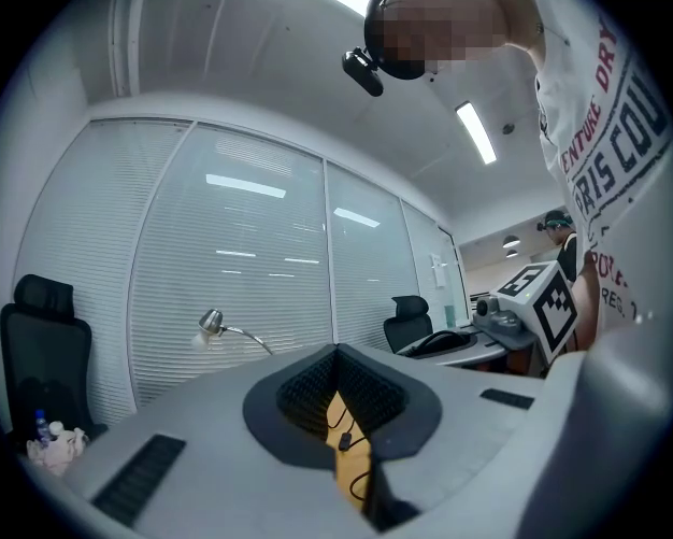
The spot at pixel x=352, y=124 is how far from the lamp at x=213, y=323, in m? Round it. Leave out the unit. 2.5
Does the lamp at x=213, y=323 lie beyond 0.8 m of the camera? no
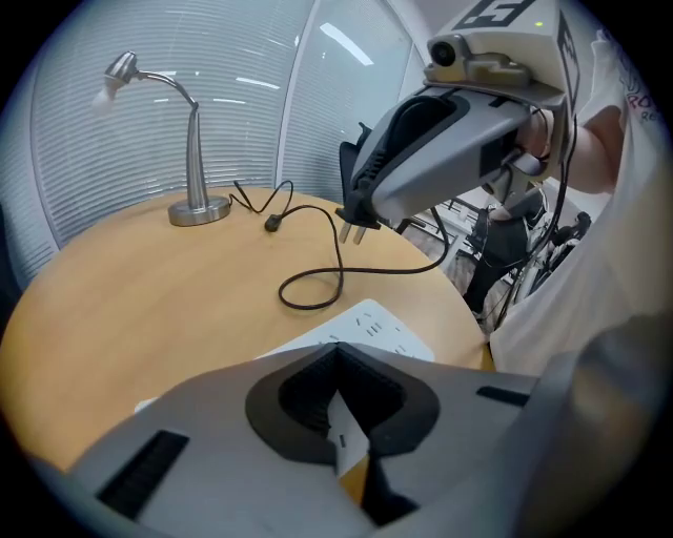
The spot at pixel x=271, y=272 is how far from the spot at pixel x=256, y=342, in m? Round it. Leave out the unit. 0.1
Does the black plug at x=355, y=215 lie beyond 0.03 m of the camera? yes
